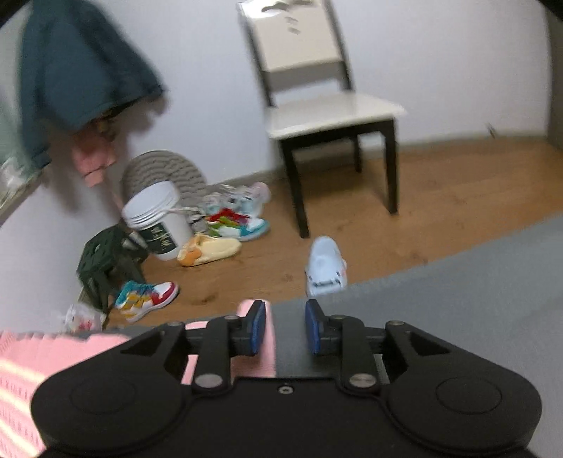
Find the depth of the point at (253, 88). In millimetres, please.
1096 millimetres
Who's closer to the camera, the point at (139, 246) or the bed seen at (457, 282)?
the bed seen at (457, 282)
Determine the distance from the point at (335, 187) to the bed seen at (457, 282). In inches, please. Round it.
44 inches
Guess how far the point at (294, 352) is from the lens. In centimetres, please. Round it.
15 centimetres
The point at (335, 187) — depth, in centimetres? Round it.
122 centimetres
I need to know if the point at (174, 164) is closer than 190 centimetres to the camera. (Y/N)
Y
